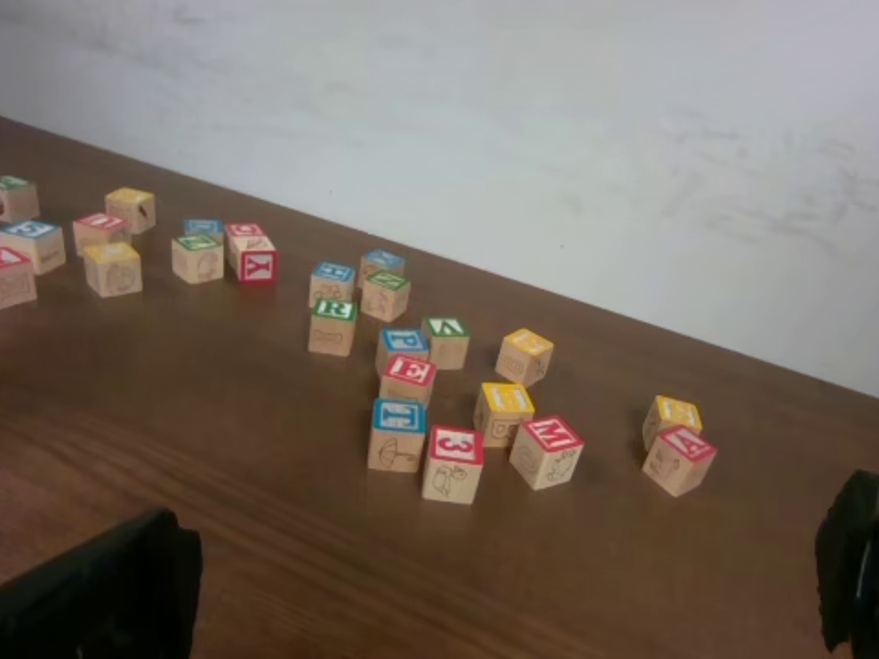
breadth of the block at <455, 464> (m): 0.030
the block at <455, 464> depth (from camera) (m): 0.327
